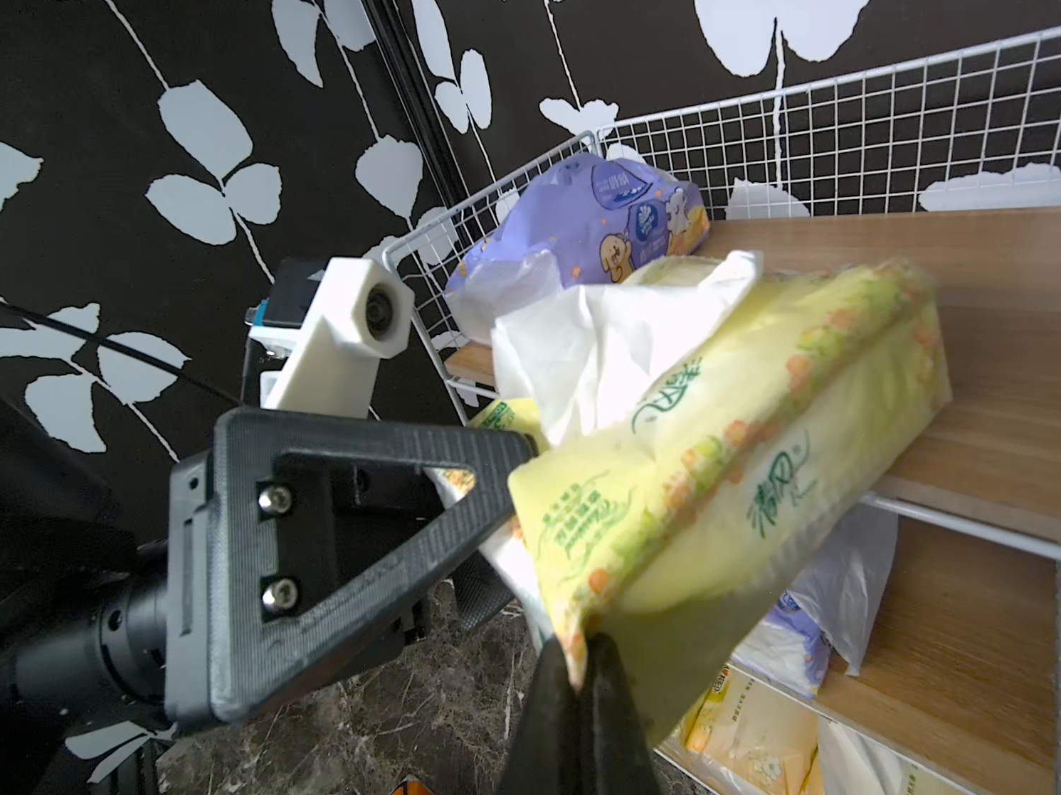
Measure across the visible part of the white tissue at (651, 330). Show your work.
Actual size ≈ 7.5 cm
Edge pixels: (498, 393), (748, 291)
Size in pixels = √((748 - 498)² + (393 - 291)²) = 270 px
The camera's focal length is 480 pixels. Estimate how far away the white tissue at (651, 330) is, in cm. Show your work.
Depth = focal length × actual size / size in pixels = 480 × 7.5 / 270 = 13.3 cm
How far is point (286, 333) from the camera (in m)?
0.168
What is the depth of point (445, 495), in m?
0.128
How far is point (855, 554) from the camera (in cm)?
23.5
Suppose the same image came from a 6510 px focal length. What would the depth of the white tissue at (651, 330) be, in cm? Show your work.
Depth = focal length × actual size / size in pixels = 6510 × 7.5 / 270 = 180.8 cm
